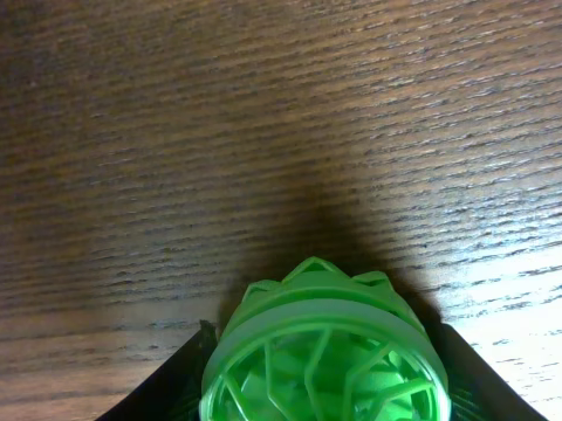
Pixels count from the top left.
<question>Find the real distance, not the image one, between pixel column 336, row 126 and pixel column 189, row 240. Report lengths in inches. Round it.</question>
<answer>2</answer>
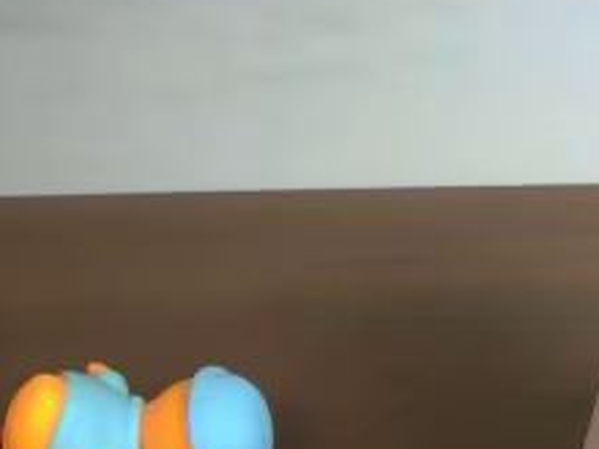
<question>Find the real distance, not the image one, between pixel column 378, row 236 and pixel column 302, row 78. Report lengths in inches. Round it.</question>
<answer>5</answer>
